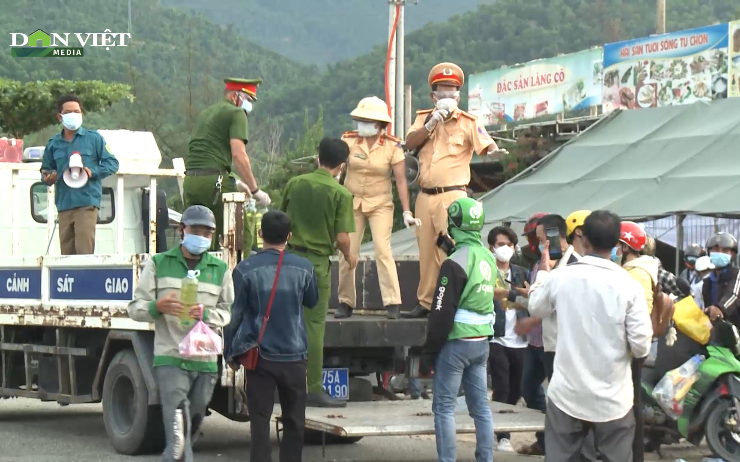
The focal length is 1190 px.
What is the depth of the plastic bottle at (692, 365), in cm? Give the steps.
Opposite edges: (682, 374), (705, 356)
Physical size ~ 22.9 cm
Size in the image = sqrt((705 - 682)**2 + (374 - 356)**2) = 29 px
Distance = focal length * physical size / size in the image = 1190 * 22.9 / 29 = 939.7 cm
